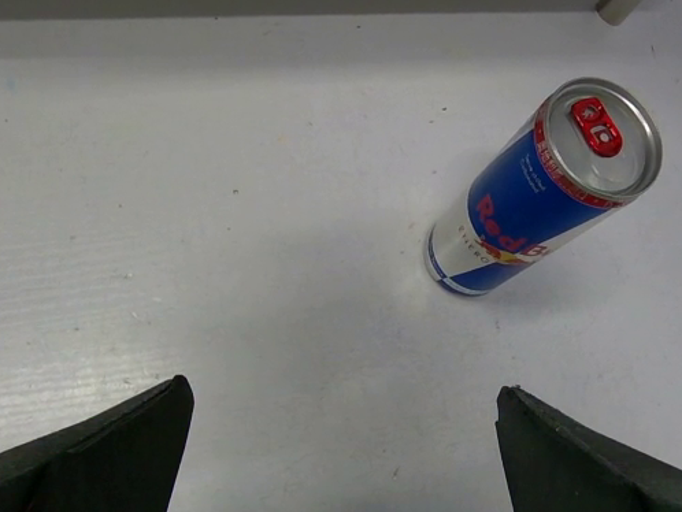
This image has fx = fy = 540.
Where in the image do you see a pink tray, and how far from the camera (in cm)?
no pink tray visible
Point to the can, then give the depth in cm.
(544, 192), 20.9 cm
